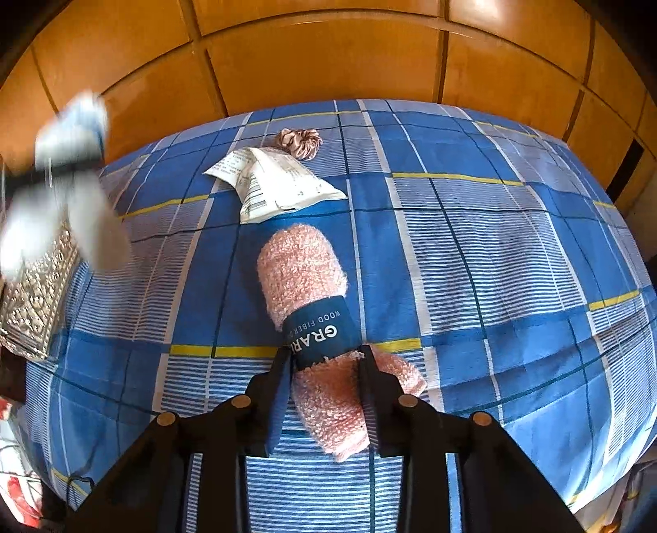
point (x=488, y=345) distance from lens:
13.1 cm
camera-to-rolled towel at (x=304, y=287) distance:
10.9 cm
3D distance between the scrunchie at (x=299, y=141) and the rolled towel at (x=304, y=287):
17.4 cm
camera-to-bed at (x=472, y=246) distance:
17.0 cm
